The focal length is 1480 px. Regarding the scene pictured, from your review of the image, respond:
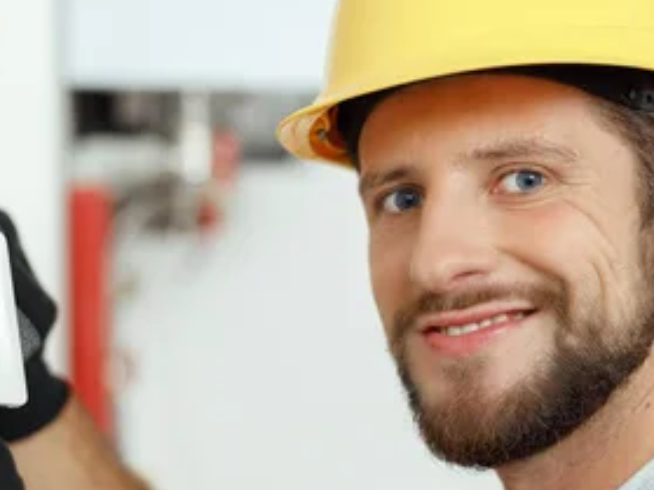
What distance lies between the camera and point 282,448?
2.46 metres

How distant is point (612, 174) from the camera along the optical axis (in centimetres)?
122

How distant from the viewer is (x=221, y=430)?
2457mm

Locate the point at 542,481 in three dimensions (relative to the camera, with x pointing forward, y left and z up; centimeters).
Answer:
(124, -18, -20)

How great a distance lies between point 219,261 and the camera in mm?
2493

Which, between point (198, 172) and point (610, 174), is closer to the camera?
point (610, 174)

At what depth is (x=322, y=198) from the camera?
251 centimetres

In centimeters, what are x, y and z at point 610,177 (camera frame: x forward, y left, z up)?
(122, -23, 6)

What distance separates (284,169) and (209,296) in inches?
9.8

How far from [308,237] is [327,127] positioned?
42.1 inches

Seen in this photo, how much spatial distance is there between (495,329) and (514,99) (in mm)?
187

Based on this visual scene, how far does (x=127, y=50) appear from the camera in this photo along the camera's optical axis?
7.30 ft

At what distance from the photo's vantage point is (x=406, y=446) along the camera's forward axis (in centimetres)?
246

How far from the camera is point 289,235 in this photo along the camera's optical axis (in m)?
2.50

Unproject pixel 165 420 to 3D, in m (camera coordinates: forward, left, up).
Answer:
(2.45, 0.27, -0.29)

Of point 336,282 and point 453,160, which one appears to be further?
point 336,282

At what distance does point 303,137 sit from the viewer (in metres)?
1.46

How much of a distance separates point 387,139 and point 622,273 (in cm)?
23

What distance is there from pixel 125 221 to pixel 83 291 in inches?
11.9

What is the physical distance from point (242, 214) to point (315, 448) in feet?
1.35

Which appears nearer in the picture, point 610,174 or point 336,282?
point 610,174
